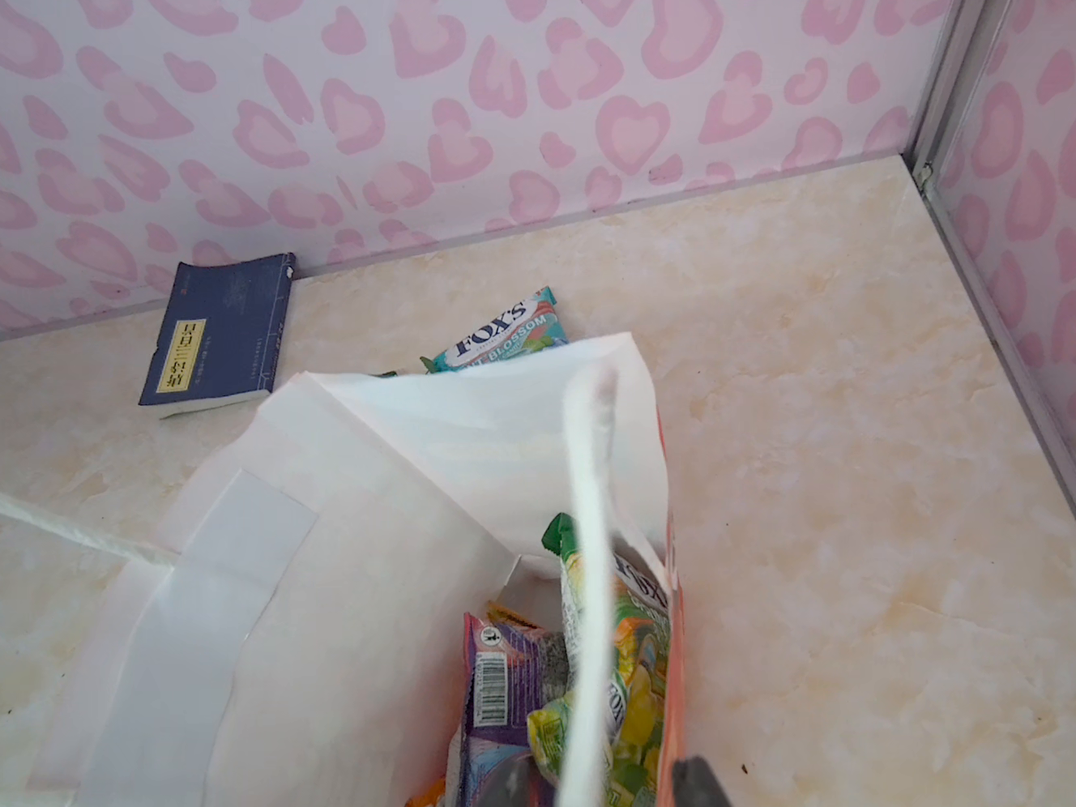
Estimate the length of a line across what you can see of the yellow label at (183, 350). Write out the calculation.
True size ≈ 8.3 cm
Edge pixels: (171, 392), (192, 320)
Apparent size = √((192 - 171)² + (392 - 320)²) = 75 px
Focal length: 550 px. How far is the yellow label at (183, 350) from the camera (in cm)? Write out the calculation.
Depth = focal length × true size / apparent size = 550 × 8.3 / 75 = 60.9 cm
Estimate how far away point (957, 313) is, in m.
0.459
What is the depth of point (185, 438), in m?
0.546
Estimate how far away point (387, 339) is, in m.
0.556
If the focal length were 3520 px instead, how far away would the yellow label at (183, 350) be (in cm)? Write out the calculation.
Depth = focal length × true size / apparent size = 3520 × 8.3 / 75 = 389.5 cm
